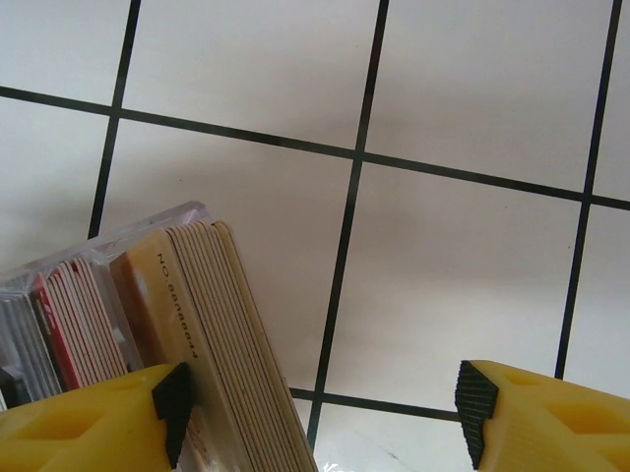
The surface at column 459, row 217 vs the surface at column 173, row 442: how much deeper into the scene is the first in mm?
Answer:
Around 77 millimeters.
The surface at column 70, row 49 vs the surface at column 132, row 436: how much deeper into the scene is the first in mm?
Answer:
Around 86 millimeters.
Camera distance of the surface at column 595, row 167 in mm?
Answer:
Around 165 millimeters.
How far back from the lens is the surface at column 360, row 81 in mm?
Answer:
Around 160 millimeters.
dist the surface at column 595, row 167 to the surface at column 173, row 442 in mm?
Answer:
Around 187 millimeters.
Judging from the image, how far is the surface at column 459, row 217 from the surface at column 132, row 436 in mm?
Answer:
Around 139 millimeters.
Is distance camera to the surface at column 370, row 184 smaller than 400 millimeters? (Y/N)
Answer:
Y.
